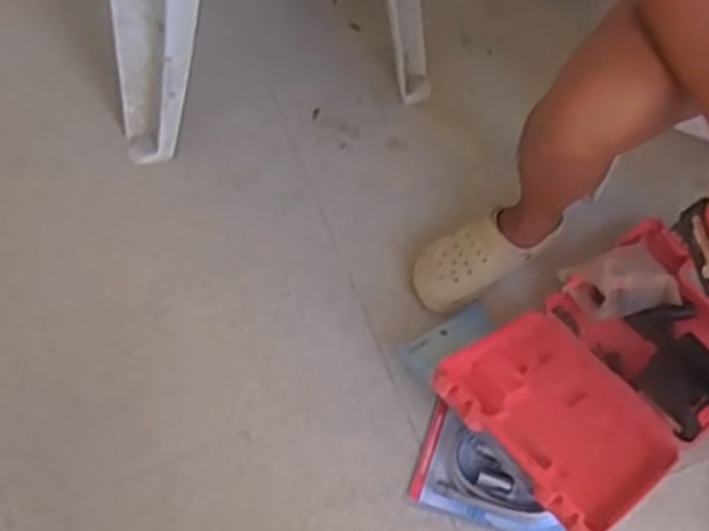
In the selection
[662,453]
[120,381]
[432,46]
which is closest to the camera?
[662,453]

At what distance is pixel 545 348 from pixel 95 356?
697 mm

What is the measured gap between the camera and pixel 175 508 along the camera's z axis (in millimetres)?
1299

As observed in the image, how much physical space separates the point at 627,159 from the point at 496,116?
0.244 meters

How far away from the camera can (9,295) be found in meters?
1.414

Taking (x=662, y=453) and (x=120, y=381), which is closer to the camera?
(x=662, y=453)

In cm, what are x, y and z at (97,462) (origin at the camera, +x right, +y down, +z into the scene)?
(-38.2, 29.6, 133.2)

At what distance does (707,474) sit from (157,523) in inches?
32.13

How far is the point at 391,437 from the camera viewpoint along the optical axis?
1.299 metres

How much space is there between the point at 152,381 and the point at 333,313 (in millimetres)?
299

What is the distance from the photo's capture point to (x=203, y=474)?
1.314 metres

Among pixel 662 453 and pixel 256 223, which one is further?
pixel 256 223

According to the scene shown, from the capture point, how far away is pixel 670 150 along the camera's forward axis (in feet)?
4.696

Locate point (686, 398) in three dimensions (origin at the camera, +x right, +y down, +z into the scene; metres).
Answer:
(0.482, 0.193, 1.233)

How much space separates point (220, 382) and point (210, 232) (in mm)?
259

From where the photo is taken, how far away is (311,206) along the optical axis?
1.505 m

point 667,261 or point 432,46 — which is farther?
point 432,46

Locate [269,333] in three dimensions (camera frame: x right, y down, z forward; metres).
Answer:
(-0.132, 0.108, 1.392)

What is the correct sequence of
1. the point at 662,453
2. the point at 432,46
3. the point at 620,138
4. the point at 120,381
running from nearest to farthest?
the point at 620,138 < the point at 662,453 < the point at 120,381 < the point at 432,46

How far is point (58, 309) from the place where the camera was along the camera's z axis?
1.410 metres

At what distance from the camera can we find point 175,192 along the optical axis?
1.497 metres

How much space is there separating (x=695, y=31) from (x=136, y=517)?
996 millimetres

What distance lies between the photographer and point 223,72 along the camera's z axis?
4.995ft
